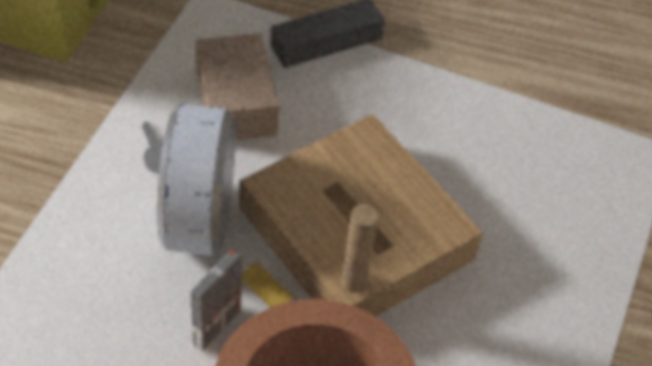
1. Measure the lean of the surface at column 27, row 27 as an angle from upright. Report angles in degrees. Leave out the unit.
0
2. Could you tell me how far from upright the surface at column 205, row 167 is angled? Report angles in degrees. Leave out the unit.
61
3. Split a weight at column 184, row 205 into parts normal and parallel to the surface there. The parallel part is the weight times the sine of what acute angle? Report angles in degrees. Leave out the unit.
58
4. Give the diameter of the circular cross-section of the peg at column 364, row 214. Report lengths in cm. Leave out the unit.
1.4
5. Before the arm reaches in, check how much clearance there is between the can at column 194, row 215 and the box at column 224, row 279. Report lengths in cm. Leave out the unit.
1.9
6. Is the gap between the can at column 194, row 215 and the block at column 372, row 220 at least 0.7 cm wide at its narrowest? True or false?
false
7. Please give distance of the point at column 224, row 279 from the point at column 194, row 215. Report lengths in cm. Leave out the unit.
4.1
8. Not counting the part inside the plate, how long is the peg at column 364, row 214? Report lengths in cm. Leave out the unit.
6.4
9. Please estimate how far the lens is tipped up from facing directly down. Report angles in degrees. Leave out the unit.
39
